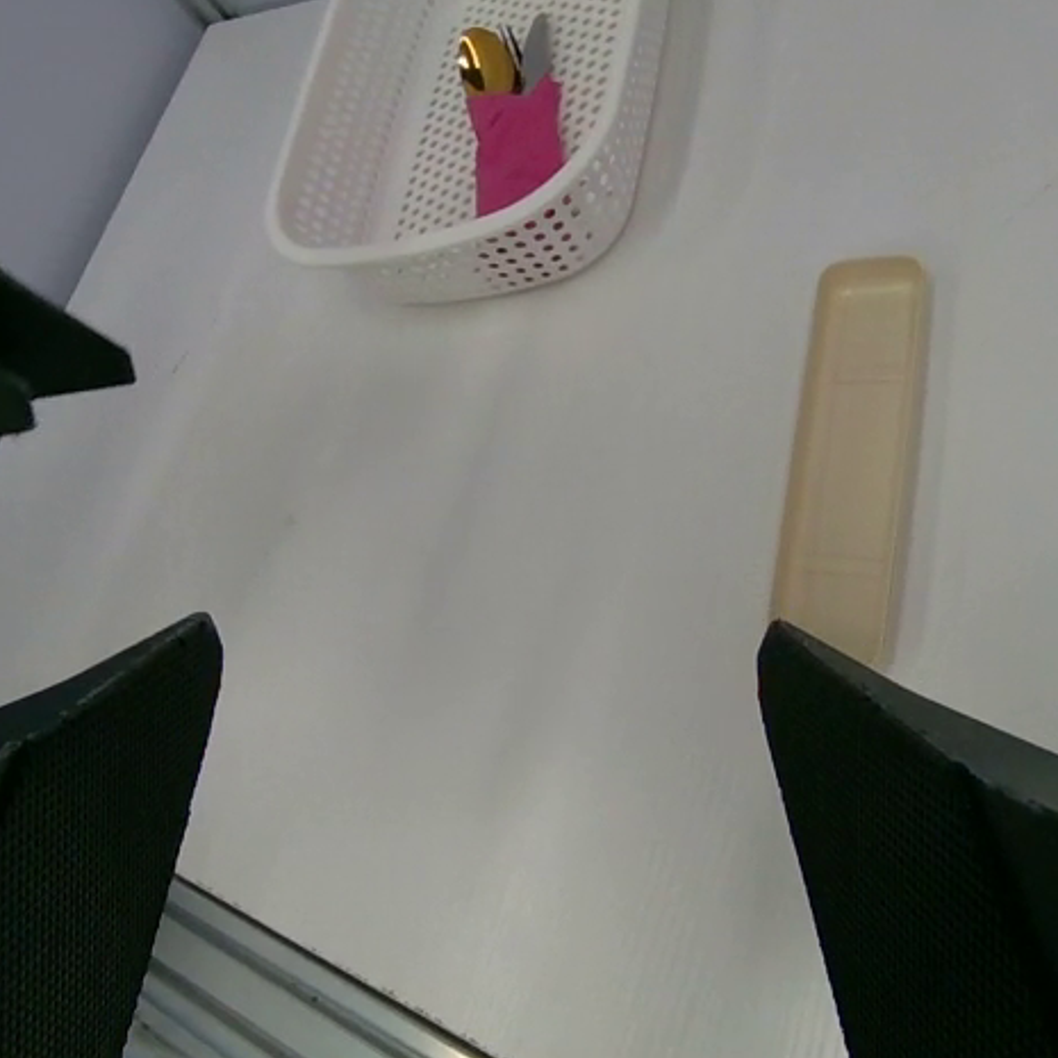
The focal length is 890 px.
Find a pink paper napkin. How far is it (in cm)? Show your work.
Position in the image: (515, 126)
Edge pixels: (478, 149), (560, 140)
Span in the image = √((560 − 478)² + (149 − 140)²) = 82 px
True span ≈ 5.5 cm
Distance from the camera = focal length × true span / span in the image = 890 × 5.5 / 82 = 59.7 cm
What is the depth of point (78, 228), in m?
0.837
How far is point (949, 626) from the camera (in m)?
0.362
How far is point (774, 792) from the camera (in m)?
0.372
